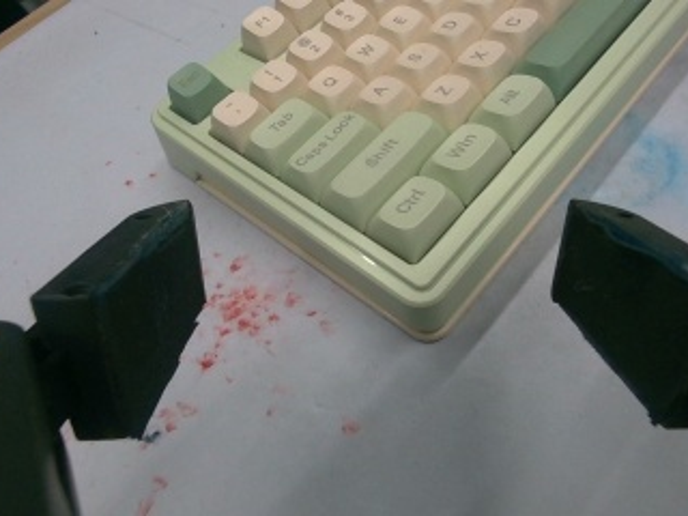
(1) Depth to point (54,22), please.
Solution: Roughly 34.3 cm.
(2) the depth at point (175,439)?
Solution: Roughly 13.8 cm from the viewpoint.
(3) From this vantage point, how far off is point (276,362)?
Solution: Point (276,362) sits about 14.3 cm away.
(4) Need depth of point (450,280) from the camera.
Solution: It's roughly 12.0 cm from the lens.
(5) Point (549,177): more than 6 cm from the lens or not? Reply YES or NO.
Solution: YES
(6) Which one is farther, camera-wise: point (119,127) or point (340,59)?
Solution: Point (119,127).
